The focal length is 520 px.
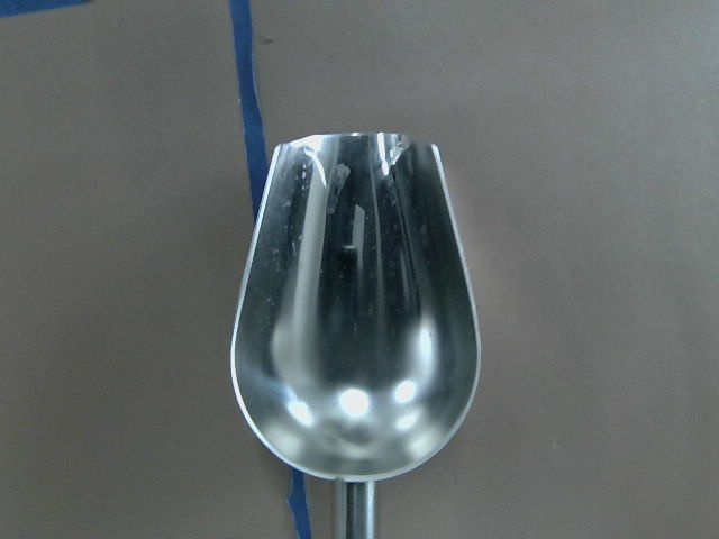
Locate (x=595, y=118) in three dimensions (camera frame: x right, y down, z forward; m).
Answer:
(0.109, -0.069, 0.240)

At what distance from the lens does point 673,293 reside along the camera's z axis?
23.8 cm

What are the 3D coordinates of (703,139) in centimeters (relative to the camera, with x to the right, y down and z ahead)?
(15.7, -5.9, 23.8)

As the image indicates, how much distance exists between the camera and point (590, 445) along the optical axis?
24.0cm

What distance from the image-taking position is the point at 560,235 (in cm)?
24.1

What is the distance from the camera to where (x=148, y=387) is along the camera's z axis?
254 millimetres

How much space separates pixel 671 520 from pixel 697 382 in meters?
0.065

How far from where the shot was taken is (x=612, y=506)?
9.44 inches

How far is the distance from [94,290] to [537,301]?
21.4 cm

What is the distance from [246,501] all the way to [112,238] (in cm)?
14.4

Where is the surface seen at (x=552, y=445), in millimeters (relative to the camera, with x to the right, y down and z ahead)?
(89, 83, 241)

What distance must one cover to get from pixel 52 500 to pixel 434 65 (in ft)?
0.927

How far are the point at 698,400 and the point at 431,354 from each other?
124 mm

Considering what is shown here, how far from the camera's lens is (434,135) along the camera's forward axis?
0.804 feet

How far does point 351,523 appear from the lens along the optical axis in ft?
0.806

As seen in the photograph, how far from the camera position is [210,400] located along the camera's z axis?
0.252 m

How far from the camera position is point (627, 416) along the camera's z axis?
0.786 feet

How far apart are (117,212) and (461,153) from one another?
0.169 meters
